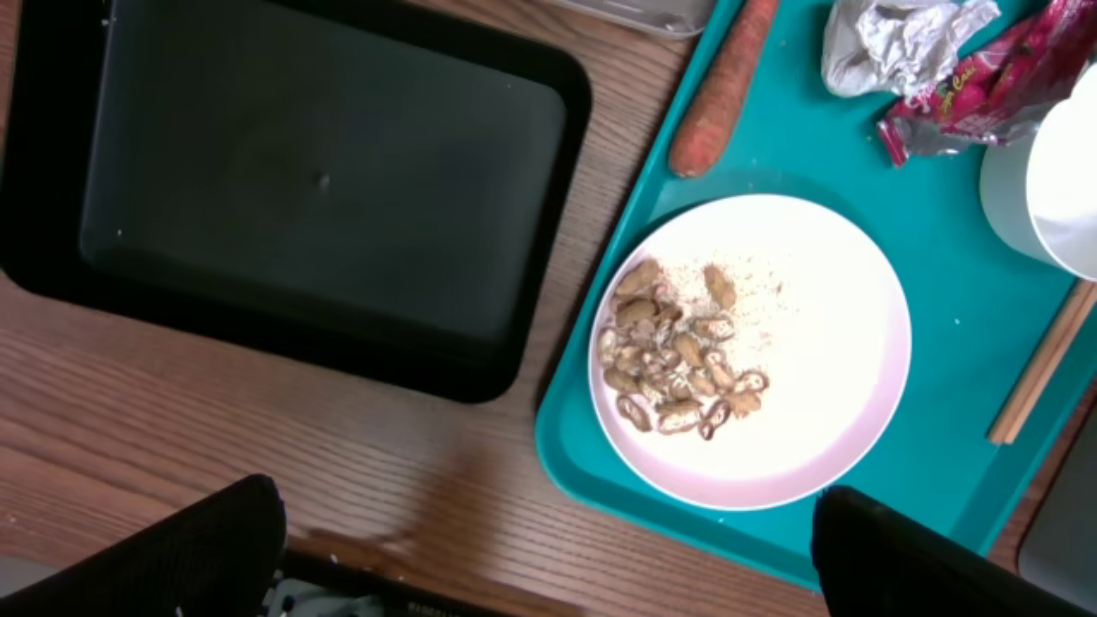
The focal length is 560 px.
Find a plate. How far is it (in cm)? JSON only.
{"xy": [820, 316], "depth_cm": 32.8}
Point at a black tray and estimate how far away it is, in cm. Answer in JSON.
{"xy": [292, 160], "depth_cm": 30.6}
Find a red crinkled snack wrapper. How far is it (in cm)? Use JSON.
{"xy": [988, 105], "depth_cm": 29.1}
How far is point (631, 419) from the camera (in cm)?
33.5
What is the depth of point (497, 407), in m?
0.338
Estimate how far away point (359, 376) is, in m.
0.317
